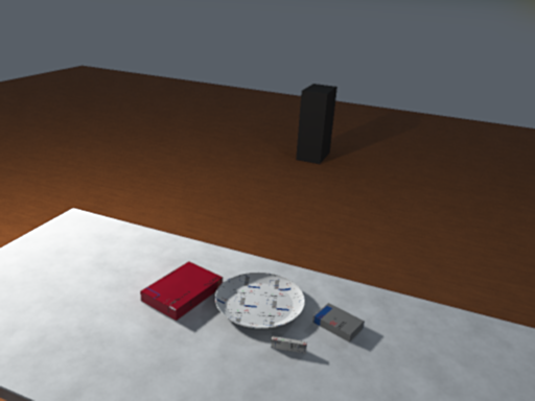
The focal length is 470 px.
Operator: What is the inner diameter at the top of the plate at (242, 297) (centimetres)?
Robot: 18.4 centimetres
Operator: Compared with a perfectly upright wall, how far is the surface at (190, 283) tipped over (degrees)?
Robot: 90°
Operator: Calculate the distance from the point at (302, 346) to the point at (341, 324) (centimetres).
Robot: 10.2 centimetres
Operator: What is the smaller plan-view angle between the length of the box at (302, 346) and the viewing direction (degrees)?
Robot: 81°
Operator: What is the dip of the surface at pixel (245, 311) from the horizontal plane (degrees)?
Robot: 0°
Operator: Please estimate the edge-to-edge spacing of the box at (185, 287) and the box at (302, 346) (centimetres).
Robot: 18.6 centimetres
